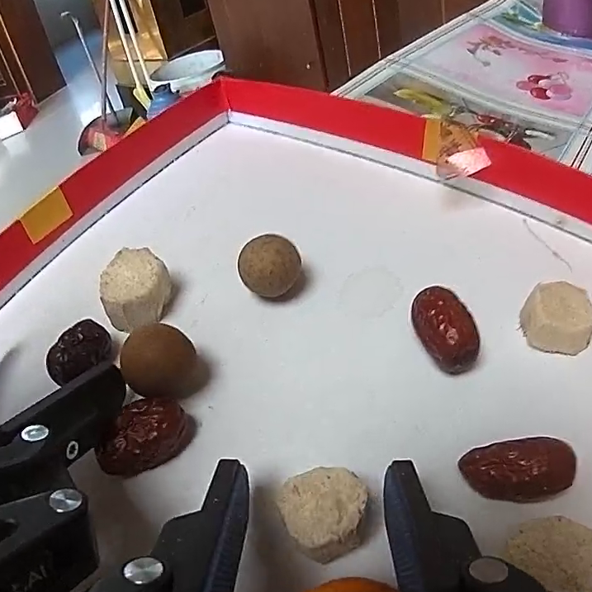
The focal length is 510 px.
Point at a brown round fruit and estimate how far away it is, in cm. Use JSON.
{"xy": [158, 359], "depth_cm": 14.5}
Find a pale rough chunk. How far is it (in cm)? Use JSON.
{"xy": [557, 318], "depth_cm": 15.0}
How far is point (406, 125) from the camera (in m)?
0.212
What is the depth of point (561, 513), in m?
0.124
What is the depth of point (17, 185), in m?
2.015
